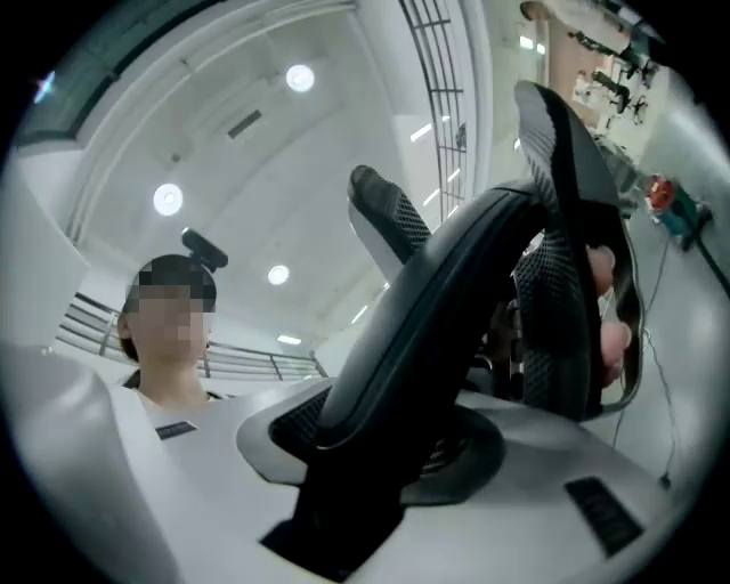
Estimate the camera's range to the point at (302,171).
Around 370.1 centimetres
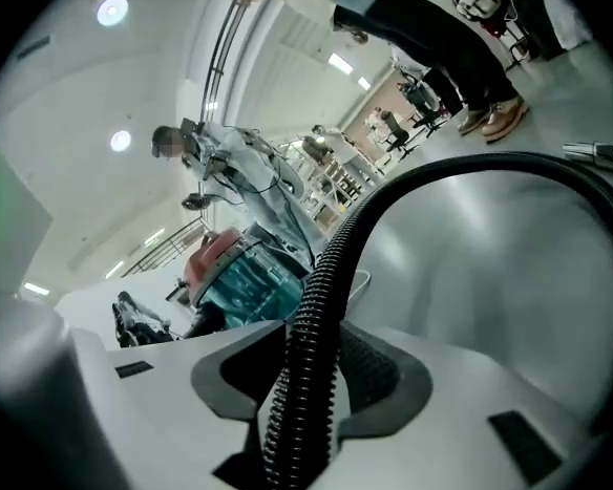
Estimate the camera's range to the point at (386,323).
Around 27.1 centimetres
